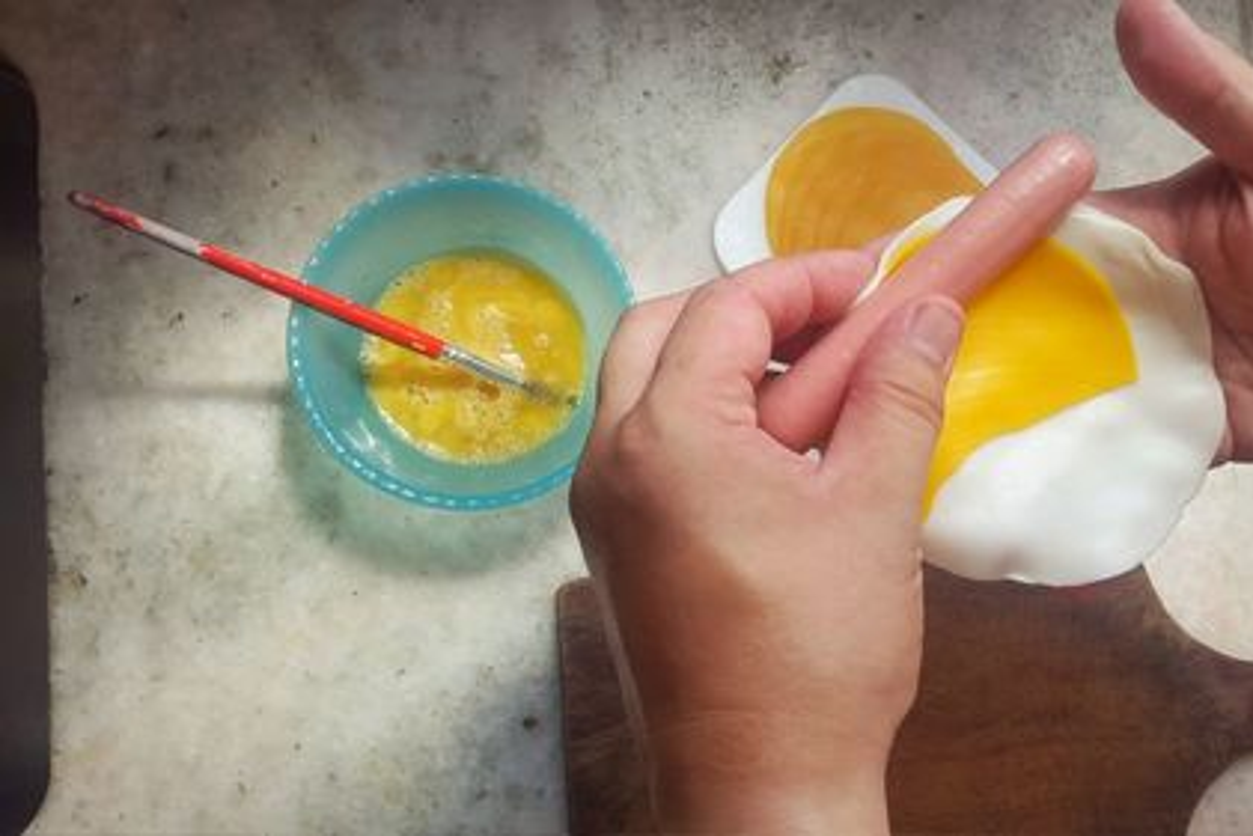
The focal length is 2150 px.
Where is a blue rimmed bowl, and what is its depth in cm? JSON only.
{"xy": [418, 242], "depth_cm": 77.9}
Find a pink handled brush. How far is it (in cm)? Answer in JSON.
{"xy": [313, 298], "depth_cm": 73.8}
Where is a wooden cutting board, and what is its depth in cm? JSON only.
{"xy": [1016, 712], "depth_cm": 74.7}
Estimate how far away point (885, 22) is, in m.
0.819
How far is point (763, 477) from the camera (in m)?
0.598
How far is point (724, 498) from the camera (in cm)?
59.7
